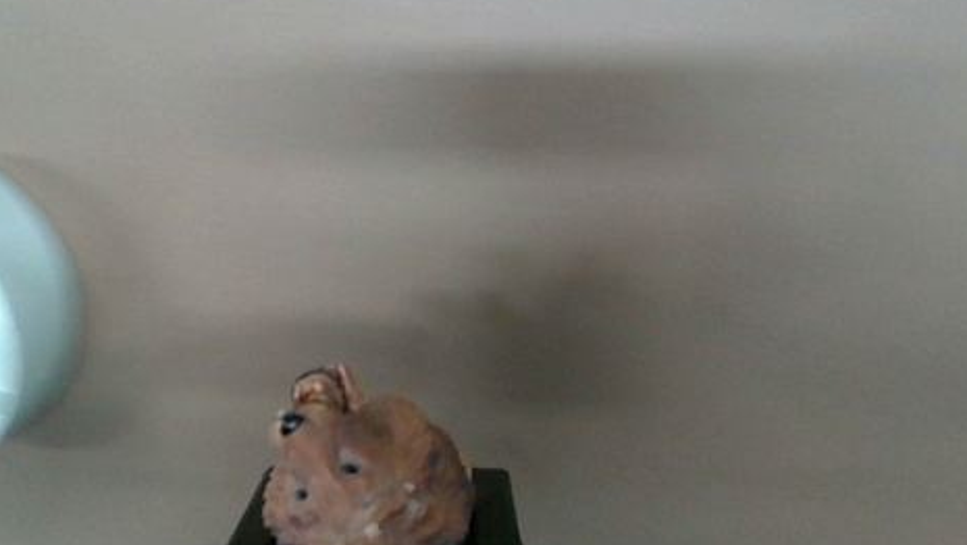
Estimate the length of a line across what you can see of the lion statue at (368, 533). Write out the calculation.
Real size ≈ 3.2 cm
Opposite edges: (269, 533), (468, 533)
Size in the image = 468 - 269 = 199 px
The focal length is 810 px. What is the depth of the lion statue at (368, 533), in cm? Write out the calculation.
Depth = focal length · real size / size in the image = 810 · 3.2 / 199 = 13.0 cm
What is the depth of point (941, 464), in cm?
26.5
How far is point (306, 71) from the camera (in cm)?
25.9
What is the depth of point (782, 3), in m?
0.23
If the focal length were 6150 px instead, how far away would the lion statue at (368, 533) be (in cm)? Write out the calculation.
Depth = focal length · real size / size in the image = 6150 · 3.2 / 199 = 98.9 cm
